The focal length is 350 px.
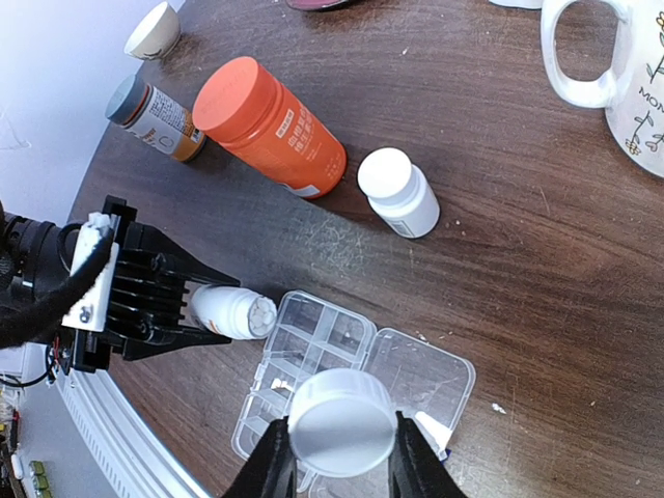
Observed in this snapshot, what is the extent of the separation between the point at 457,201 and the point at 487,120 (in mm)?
63

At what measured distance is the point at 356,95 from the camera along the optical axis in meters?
0.273

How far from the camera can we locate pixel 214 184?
12.92 inches

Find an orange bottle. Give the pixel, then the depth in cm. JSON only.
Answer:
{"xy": [270, 125], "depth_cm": 18.7}

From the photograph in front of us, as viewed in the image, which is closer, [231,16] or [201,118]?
[201,118]

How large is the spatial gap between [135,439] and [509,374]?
360 millimetres

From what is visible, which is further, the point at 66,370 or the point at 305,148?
the point at 66,370

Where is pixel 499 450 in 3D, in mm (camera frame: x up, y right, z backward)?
(-113, 90, -158)

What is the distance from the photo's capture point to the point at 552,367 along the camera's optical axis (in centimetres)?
15.9

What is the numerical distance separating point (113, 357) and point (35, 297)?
0.807 feet

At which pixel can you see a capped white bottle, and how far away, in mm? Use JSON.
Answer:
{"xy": [400, 192], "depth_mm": 168}

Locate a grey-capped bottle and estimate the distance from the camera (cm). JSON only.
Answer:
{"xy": [156, 115], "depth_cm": 29.7}

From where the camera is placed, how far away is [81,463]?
339mm

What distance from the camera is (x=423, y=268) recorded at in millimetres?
210

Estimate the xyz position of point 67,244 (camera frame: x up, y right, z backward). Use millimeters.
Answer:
(1, -153, -160)

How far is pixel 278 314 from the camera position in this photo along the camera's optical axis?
9.57 inches

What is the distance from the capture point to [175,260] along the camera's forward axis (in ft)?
0.411

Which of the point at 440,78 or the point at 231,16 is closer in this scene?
the point at 440,78

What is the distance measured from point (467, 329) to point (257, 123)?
0.164 m

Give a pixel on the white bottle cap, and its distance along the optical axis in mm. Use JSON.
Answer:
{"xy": [343, 421], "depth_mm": 81}

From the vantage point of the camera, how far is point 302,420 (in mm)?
81
